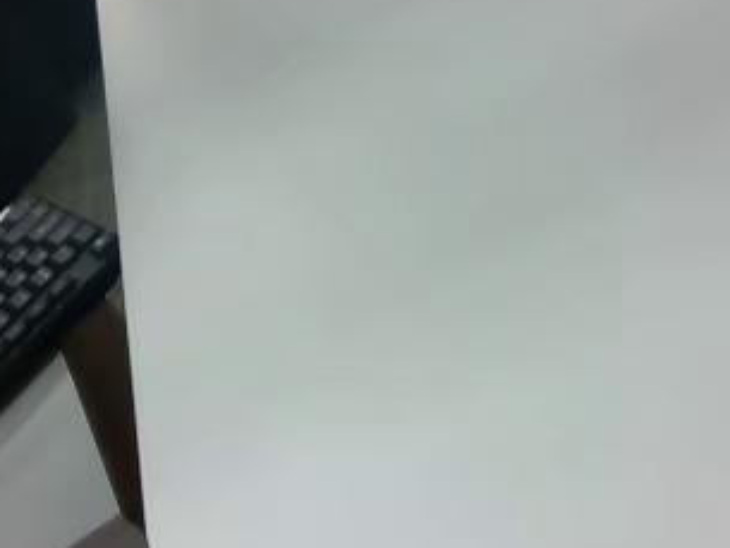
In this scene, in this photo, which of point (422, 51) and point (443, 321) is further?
point (422, 51)

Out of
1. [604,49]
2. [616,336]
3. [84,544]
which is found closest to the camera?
[616,336]

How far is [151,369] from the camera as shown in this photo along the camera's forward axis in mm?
507

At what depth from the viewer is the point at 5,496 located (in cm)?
81.3

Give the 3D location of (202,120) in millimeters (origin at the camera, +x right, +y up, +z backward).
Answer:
(-66, 62, -586)

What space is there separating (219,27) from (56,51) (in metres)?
0.22

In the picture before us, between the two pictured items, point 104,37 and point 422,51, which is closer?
point 422,51

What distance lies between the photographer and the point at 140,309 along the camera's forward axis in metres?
0.53

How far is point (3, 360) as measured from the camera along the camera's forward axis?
85.2 cm

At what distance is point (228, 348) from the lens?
0.50m

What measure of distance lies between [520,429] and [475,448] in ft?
0.05

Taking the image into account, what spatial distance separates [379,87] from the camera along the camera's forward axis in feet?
1.80

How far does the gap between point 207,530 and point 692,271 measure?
167 mm

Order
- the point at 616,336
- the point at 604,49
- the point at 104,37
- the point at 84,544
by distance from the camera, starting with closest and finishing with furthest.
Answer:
the point at 616,336 → the point at 604,49 → the point at 104,37 → the point at 84,544

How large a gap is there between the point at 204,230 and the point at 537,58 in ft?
0.45

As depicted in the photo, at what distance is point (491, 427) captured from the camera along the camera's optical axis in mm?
424

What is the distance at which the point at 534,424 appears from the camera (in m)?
0.42

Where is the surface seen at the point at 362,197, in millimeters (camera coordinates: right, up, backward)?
(-1, 27, -513)

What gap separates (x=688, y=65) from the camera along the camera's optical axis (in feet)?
1.58

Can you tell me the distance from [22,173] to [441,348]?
0.44m

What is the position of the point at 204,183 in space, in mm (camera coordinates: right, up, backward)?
(-62, 35, -560)

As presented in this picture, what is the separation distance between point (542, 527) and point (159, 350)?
17.4 centimetres

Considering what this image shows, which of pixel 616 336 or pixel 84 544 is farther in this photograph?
pixel 84 544
